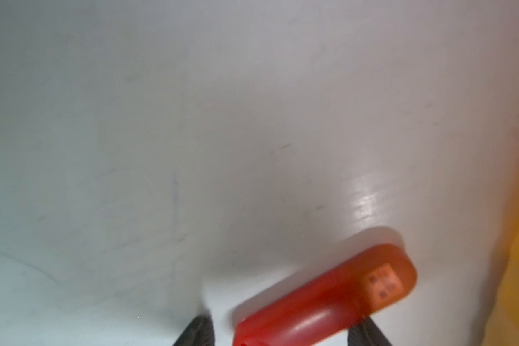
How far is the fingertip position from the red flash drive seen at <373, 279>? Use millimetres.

37 mm.

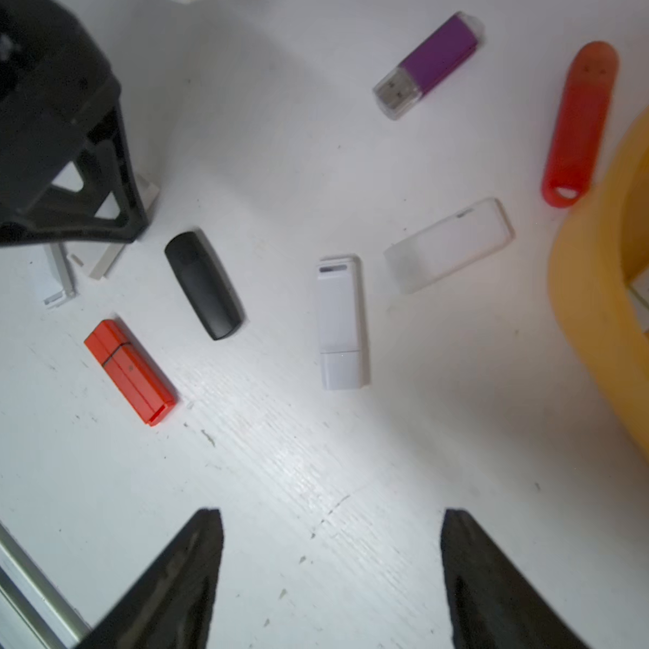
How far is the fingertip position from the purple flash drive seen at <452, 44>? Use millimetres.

184 mm.

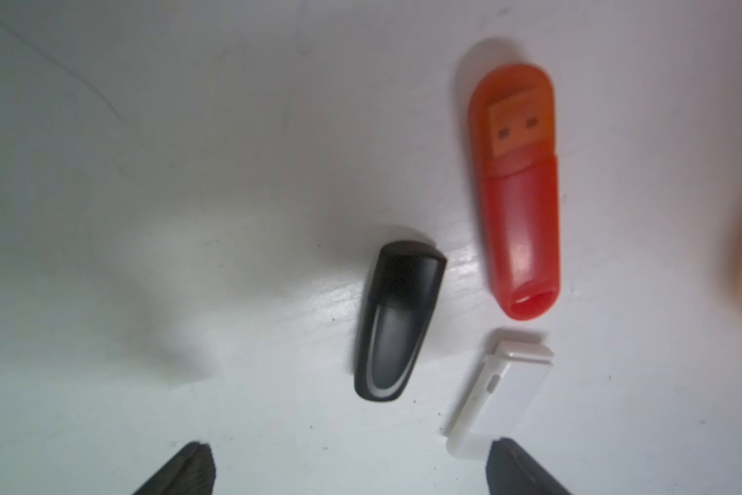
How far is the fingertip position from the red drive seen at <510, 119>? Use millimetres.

90 mm.

